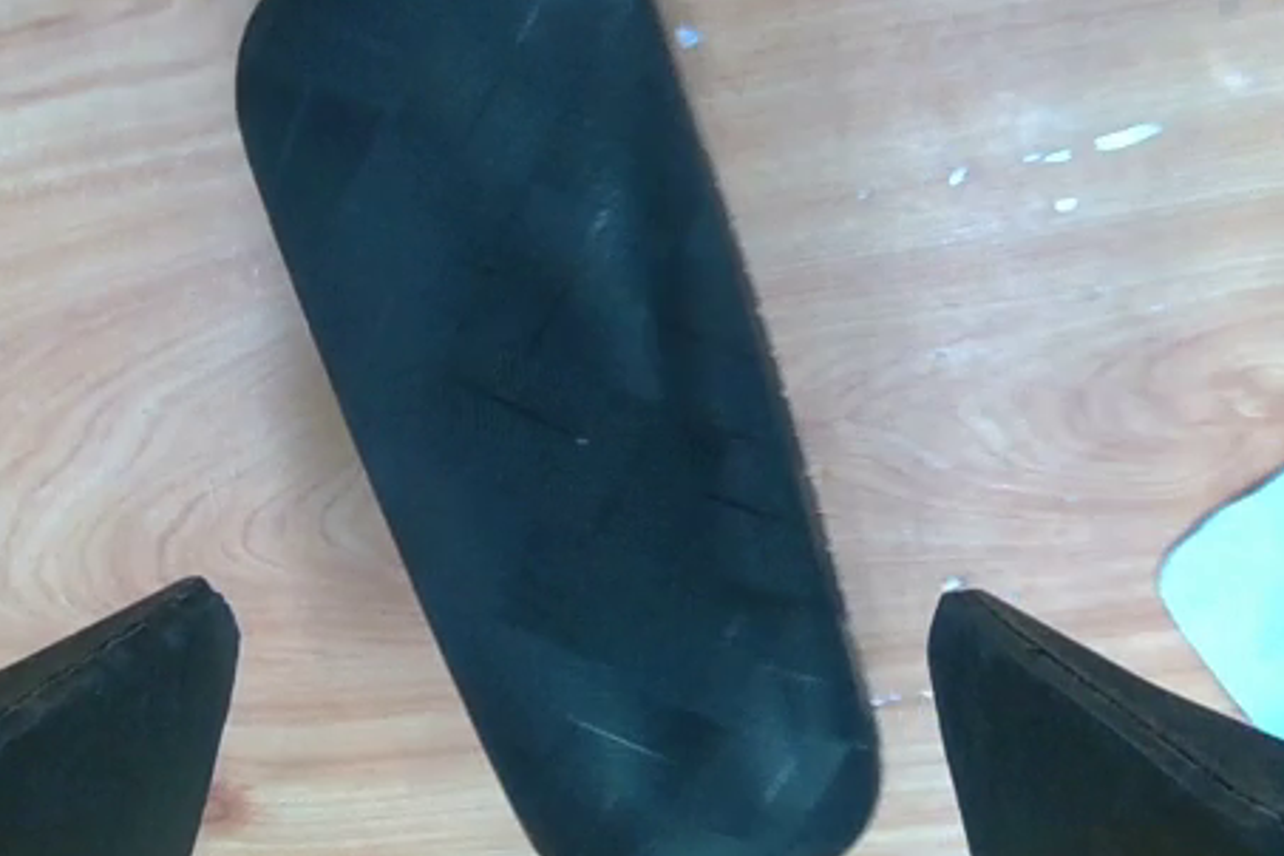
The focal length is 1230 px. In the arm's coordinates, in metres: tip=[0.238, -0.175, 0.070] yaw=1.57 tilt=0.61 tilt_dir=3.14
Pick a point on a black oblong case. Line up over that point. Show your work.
Black oblong case: at (551, 384)
Where the gripper would land: (580, 529)
Gap right in the picture ≈ -0.004 m
Gap up in the picture ≈ 0.021 m
Picture right, in the arm's axes = (cos(yaw), sin(yaw)) = (cos(1.57), sin(1.57)) = (0.001, 1.000)
Picture up, in the arm's axes = (-sin(yaw), cos(yaw)) = (-1.000, 0.001)
Move = gap right * picture right + gap up * picture up = -0.004 * (0.001, 1.000) + 0.021 * (-1.000, 0.001) = (-0.021, -0.004) m
Target = tip + move = (0.238, -0.175) + (-0.021, -0.004) = (0.217, -0.179) m
Distance to move = sqrt((-0.021)^2 + (-0.004)^2) = 0.021 m
Lined up already (within 0.02 m)? 0.021 >= 0.02, so no
